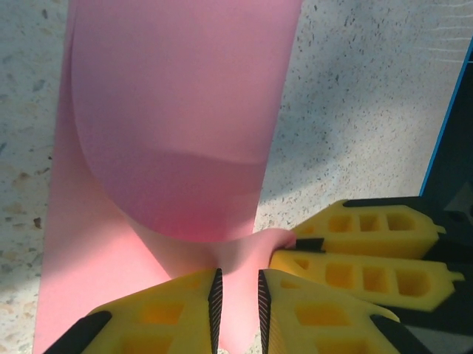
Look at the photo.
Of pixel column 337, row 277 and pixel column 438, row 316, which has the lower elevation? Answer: The one that's lower is pixel column 337, row 277.
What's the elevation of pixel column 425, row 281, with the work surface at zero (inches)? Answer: Measured up from the work surface, pixel column 425, row 281 is at 3.3 in.
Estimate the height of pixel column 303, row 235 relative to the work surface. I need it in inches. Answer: Measured up from the work surface, pixel column 303, row 235 is at 1.5 in.
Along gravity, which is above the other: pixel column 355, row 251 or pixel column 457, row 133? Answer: The one that's higher is pixel column 355, row 251.
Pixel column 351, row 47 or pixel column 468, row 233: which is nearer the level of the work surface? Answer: Of pixel column 351, row 47 and pixel column 468, row 233, pixel column 351, row 47 is lower.
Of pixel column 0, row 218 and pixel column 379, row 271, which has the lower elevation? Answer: The one that's lower is pixel column 0, row 218.
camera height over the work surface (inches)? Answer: The camera is 3.6 in above the work surface.
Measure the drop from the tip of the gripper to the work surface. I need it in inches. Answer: To bring its tips level with the work surface, the hand must descend 1.6 in.
